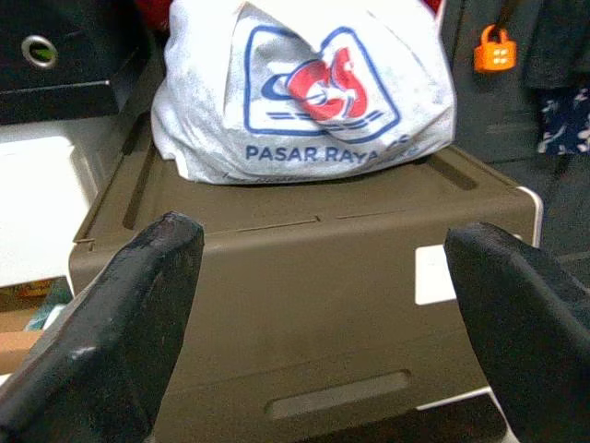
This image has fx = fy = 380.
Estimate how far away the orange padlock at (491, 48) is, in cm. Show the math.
Physical size ≈ 6.6 cm
Opposite edges: (476, 48), (515, 48)
Apparent size = 515 - 476 = 39 px
Depth = focal length * physical size / apparent size = 380 * 6.6 / 39 = 64.3 cm
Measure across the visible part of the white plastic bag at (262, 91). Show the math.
Physical size ≈ 33.1 cm
Opposite edges: (158, 91), (453, 91)
Apparent size = 453 - 158 = 295 px
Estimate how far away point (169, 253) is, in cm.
7.3
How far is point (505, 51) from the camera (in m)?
0.670
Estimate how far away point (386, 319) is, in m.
0.319
